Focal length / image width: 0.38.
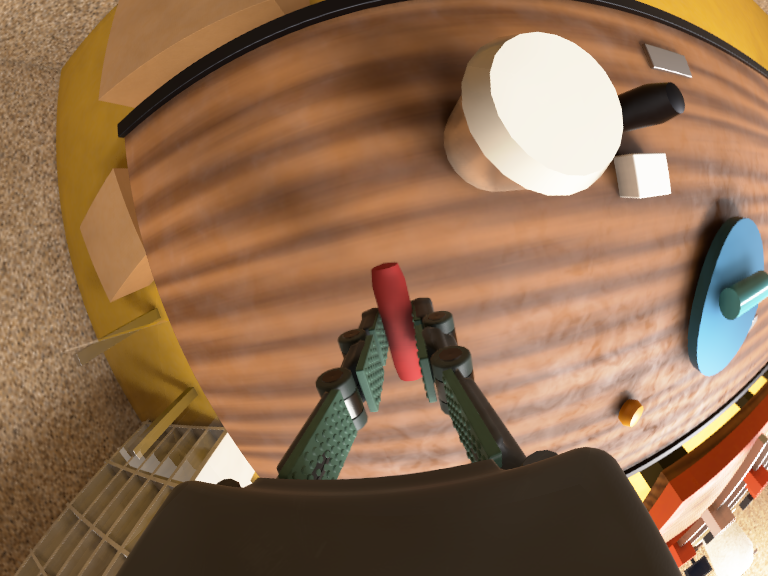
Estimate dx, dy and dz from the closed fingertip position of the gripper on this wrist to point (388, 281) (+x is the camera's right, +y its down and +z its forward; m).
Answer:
(-0.007, -0.031, -0.007)

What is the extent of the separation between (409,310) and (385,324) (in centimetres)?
1.7

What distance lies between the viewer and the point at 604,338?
0.270 meters

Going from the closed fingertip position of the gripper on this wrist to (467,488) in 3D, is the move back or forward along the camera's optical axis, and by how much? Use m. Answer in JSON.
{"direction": "back", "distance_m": 0.132}

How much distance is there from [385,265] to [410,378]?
0.074 metres

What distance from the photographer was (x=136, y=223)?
2.820ft

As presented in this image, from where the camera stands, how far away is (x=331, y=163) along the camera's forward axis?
0.241 metres

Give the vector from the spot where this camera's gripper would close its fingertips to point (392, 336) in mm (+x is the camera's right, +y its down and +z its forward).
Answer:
(-4, 2, 3)

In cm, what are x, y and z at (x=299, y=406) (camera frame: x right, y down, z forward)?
(-10.2, 14.3, 32.1)

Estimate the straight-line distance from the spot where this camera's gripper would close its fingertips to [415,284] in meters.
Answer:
0.106

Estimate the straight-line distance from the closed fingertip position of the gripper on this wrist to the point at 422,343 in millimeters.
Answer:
45

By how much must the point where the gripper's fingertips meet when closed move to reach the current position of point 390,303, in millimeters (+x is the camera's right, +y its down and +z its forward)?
(-5, -18, -4)

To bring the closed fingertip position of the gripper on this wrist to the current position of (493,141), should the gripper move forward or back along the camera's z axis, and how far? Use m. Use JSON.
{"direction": "back", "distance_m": 0.047}

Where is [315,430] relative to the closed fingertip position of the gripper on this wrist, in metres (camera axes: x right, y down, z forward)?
(-0.031, 0.019, -0.084)

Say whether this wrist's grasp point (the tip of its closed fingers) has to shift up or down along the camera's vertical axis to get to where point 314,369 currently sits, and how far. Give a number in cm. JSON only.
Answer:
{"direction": "down", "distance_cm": 6.2}

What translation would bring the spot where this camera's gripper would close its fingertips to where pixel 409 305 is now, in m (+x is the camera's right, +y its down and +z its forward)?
(0.006, -0.017, 0.002)

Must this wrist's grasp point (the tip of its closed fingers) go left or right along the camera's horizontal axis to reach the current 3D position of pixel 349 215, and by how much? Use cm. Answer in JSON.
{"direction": "left", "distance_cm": 4.0}

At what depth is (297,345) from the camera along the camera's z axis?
0.970 ft

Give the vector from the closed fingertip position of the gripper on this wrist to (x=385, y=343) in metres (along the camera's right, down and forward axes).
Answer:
(-0.008, 0.006, 0.004)

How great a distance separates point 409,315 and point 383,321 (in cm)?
1.6
